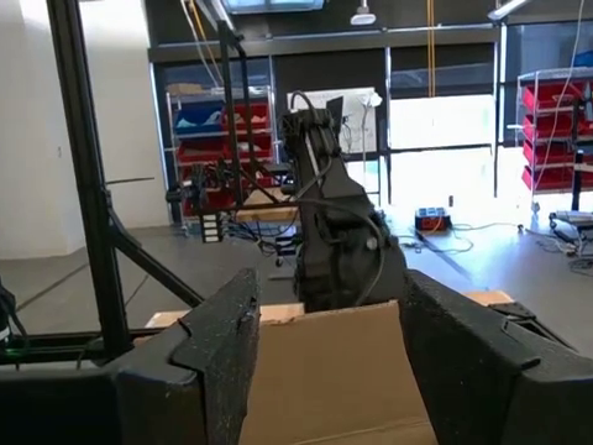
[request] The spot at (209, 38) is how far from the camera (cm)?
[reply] Approx. 454.2 cm
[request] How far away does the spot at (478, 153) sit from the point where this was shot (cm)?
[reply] Approx. 462.6 cm
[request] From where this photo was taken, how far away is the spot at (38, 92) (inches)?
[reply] Approx. 158.9 in
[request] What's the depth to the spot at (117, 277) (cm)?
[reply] Approx. 70.4 cm
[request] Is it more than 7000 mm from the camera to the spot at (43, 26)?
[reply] No
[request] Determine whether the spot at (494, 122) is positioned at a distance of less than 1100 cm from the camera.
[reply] Yes
